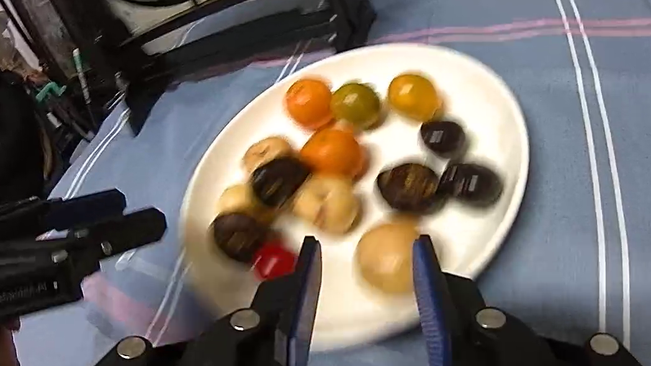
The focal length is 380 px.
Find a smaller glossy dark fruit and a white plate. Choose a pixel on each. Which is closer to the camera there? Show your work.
Smaller glossy dark fruit: at (443, 139), depth ≈ 24.6 cm
White plate: at (354, 312), depth ≈ 20.3 cm
Comparison: 20.3 < 24.6
Closer: white plate
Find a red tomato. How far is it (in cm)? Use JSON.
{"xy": [274, 262], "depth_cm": 21.8}
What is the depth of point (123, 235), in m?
0.148
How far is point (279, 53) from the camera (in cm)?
46.1
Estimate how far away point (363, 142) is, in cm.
29.9
